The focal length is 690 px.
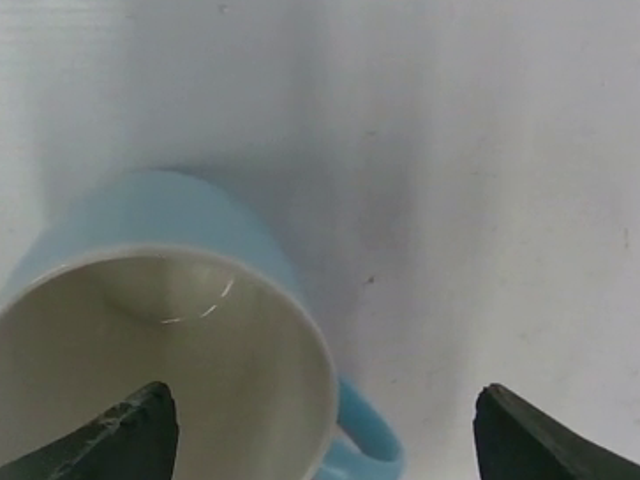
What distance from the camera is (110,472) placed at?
0.100 m

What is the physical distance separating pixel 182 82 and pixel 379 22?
0.218ft

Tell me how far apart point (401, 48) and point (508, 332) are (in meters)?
0.122

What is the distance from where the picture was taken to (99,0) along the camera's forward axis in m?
0.214

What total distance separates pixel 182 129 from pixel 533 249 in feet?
0.459

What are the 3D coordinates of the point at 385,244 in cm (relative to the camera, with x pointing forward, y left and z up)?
(25.7, -2.4, -0.2)

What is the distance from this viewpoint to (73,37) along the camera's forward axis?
21.6 cm

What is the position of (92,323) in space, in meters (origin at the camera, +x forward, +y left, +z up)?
(0.224, 0.074, -0.028)

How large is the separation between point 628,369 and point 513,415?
21.1cm

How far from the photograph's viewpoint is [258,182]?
241 mm

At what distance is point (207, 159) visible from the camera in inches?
9.26

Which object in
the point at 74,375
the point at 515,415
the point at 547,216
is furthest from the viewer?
the point at 547,216

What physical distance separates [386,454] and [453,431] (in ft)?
0.359

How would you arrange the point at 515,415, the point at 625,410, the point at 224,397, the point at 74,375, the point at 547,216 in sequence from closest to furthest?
1. the point at 515,415
2. the point at 74,375
3. the point at 224,397
4. the point at 547,216
5. the point at 625,410

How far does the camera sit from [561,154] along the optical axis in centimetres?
25.7

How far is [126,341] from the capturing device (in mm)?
234

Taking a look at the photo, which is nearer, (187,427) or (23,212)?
(187,427)

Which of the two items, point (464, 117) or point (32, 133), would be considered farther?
point (464, 117)

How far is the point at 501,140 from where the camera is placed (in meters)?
0.251

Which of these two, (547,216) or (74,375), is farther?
(547,216)

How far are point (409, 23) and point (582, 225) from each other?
104mm

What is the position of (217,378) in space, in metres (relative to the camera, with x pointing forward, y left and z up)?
(0.224, 0.034, -0.046)

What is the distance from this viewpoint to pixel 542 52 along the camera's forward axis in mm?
243
